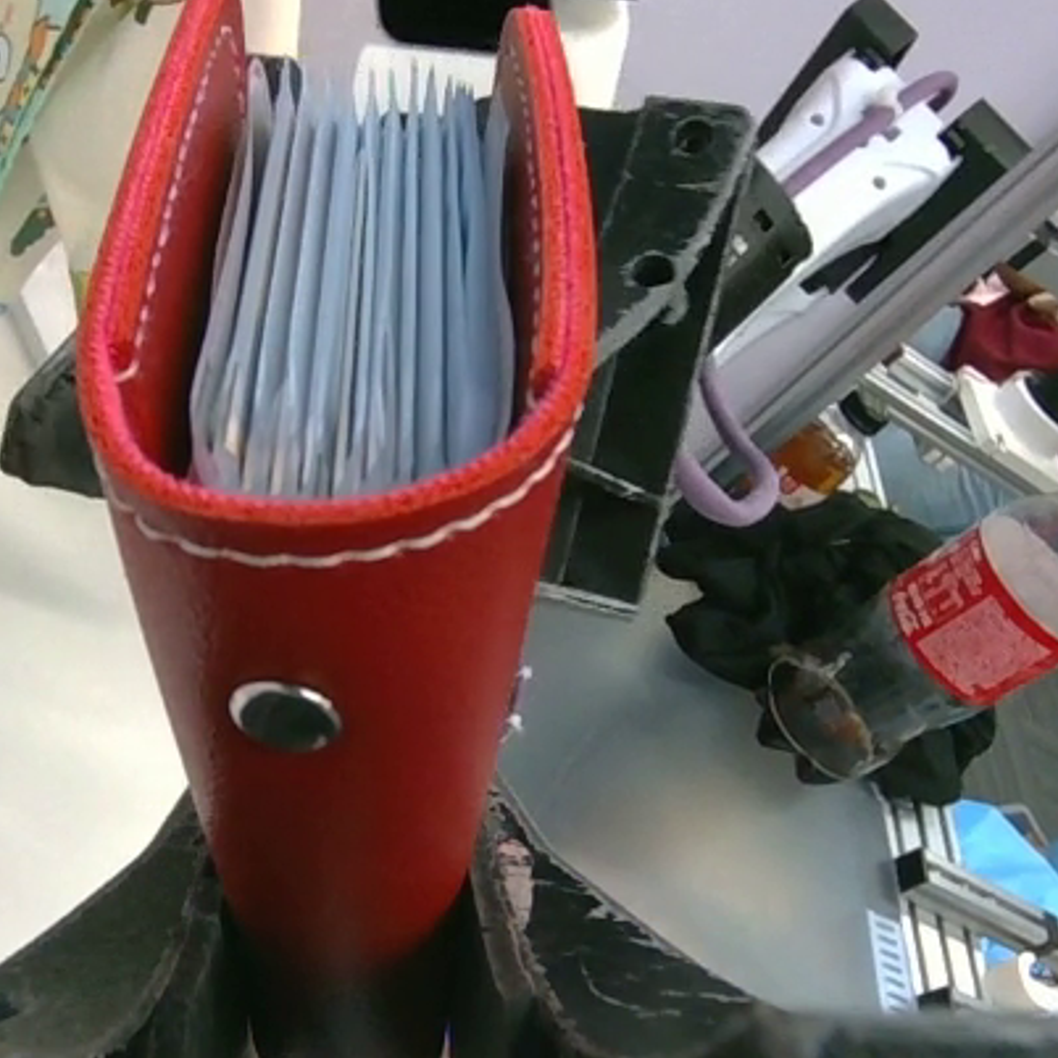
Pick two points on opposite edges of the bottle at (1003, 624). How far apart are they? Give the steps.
Physical size ~ 10.3 cm
Edge pixels: (957, 538), (1033, 679)
Apparent size = sqrt((1033 - 957)**2 + (679 - 538)**2) = 160 px
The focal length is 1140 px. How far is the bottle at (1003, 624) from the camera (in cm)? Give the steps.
Distance = focal length * physical size / apparent size = 1140 * 10.3 / 160 = 73.4 cm
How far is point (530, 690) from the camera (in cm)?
77.8
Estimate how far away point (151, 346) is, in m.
0.070
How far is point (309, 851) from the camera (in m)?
0.082
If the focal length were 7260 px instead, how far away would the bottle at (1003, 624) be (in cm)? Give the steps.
Distance = focal length * physical size / apparent size = 7260 * 10.3 / 160 = 467.4 cm
